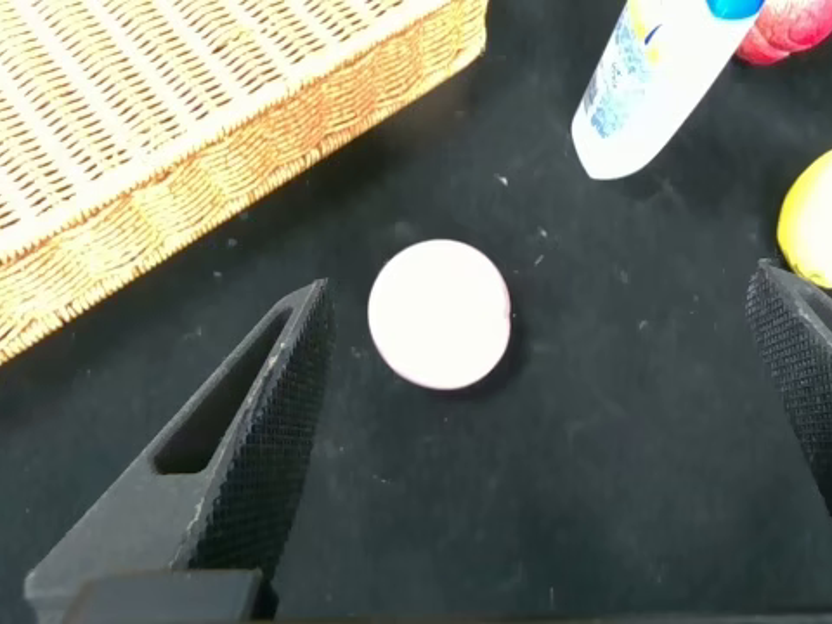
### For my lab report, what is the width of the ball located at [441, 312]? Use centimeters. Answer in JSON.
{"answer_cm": 6}

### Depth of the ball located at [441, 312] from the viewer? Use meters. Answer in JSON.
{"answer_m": 0.25}

